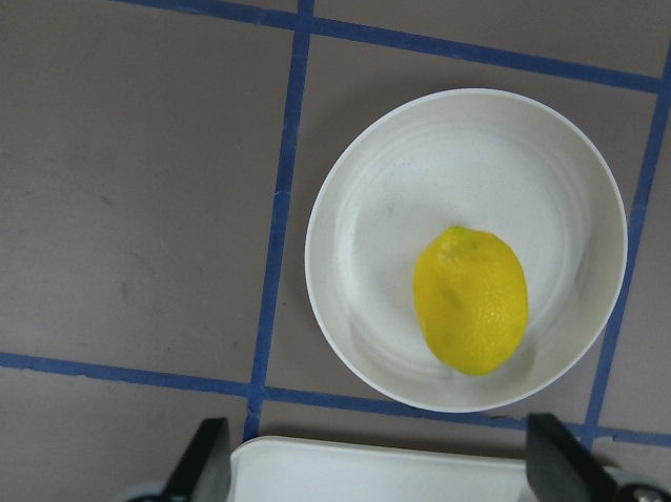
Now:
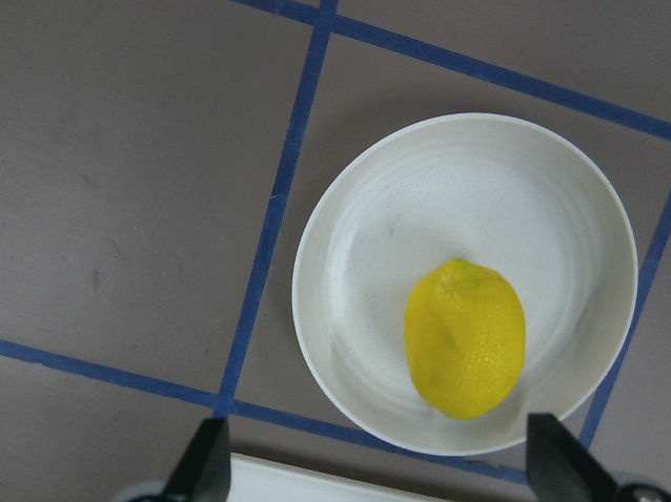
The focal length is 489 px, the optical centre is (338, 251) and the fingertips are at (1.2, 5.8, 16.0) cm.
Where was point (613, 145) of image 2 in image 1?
[589, 103]
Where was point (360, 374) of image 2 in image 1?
[379, 347]
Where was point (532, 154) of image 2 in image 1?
[513, 122]
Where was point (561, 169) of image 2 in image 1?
[541, 132]
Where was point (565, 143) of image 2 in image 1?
[541, 107]
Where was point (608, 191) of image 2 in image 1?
[588, 148]
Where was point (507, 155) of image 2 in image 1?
[489, 126]
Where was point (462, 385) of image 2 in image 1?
[473, 341]
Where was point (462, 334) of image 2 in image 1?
[467, 294]
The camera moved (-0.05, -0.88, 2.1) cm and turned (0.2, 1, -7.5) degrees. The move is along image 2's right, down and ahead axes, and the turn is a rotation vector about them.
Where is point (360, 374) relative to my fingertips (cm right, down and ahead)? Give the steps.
In image 1: (379, 347)
Lens distortion: small
Corrected for the turn = (379, 347) rotated by (-0.2, -1, 7.5) degrees = (357, 353)
Disparity in y = 353 - 374 = -21 px
Pixels from centre = 353 - 251 = 102 px
Depth = (focal length * move down - pixels from centre * move ahead) / disparity = (489 * (-0.88) - 102 * 2.1) / (-21) = (-430.32 - 214.2) / (-21) = -644.52 / (-21) = 30.7 cm
Right of the camera = (x - centre x) * depth / focal length = (360 - 338) * 30.7 / 489 = 1.4 cm
Down from the camera = (y - centre y) * depth / focal length = (374 - 251) * 30.7 / 489 = 7.7 cm
From the fingertips = (right, down, depth) - fingertips = (1.4, 7.7, 30.7) - (1.2, 5.8, 16.0) = (0.2, 1.9, 14.7) cm
If I closed now, would that point be between the fingertips? no
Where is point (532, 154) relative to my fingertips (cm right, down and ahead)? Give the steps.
In image 1: (513, 122)
Lens distortion: small
Corrected for the turn = (513, 122) rotated by (-0.2, -1, 7.5) degrees = (518, 148)
Disparity in x = 518 - 532 = -14 px
Pixels from centre = 518 - 338 = 180 px
Depth = (focal length * move right - pixels from centre * move ahead) / disparity = (489 * (-0.05) - 180 * 2.1) / (-14) = (-24.45 - 378) / (-14) = -402.45 / (-14) = 28.7 cm
Right of the camera = (x - centre x) * depth / focal length = (532 - 338) * 28.7 / 489 = 11.4 cm
Down from the camera = (y - centre y) * depth / focal length = (154 - 251) * 28.7 / 489 = -5.7 cm
From the fingertips = (right, down, depth) - fingertips = (11.4, -5.7, 28.7) - (1.2, 5.8, 16.0) = (10.2, -11.5, 12.7) cm
If I closed now, would that point be between the fingertips? no
